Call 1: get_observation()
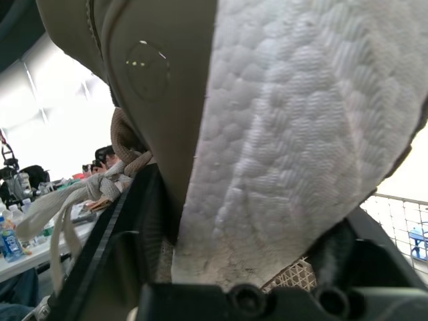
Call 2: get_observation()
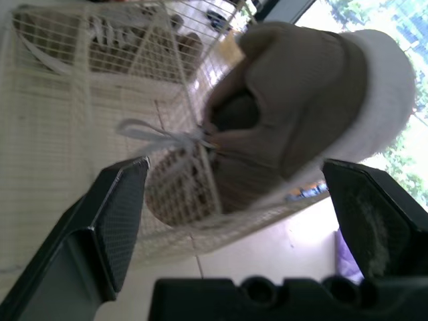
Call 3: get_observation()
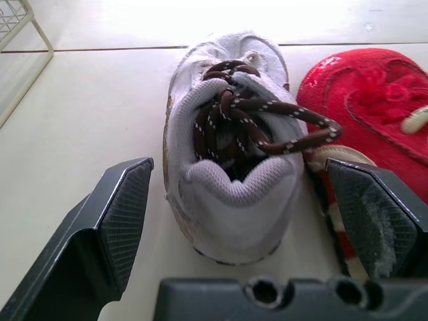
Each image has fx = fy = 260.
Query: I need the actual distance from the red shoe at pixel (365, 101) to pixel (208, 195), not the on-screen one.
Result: I'd say 0.107 m.
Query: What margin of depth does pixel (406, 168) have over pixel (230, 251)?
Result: 0.022 m behind.
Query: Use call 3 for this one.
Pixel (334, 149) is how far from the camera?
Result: 0.111 m.
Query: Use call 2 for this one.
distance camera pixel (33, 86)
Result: I'd estimate 0.346 m.
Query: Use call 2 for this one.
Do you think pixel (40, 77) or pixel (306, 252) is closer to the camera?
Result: Looks like pixel (40, 77).
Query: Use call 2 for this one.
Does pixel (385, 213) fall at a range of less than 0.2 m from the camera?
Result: Yes
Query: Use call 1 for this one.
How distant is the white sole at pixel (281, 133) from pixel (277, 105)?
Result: Around 0.007 m, point to point.
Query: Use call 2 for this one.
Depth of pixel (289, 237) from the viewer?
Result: Around 0.475 m.
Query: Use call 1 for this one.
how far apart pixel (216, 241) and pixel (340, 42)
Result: I'd say 0.058 m.
